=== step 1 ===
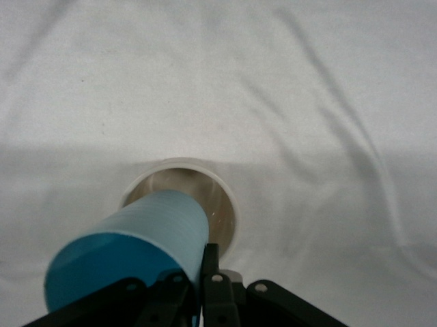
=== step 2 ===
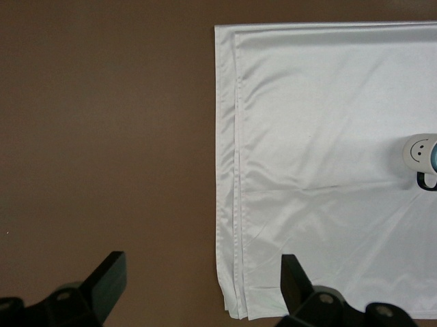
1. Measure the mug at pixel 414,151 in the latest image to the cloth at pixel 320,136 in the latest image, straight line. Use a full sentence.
distance from the mug at pixel 414,151 in the latest image to the cloth at pixel 320,136 in the latest image is roughly 198 mm
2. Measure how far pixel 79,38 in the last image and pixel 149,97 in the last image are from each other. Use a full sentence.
A string stretched from pixel 79,38 in the last image to pixel 149,97 in the last image would measure 199 mm.
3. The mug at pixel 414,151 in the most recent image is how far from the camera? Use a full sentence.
The camera sees the mug at pixel 414,151 in the most recent image at a depth of 566 mm.
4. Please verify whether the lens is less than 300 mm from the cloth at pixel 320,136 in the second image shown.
no
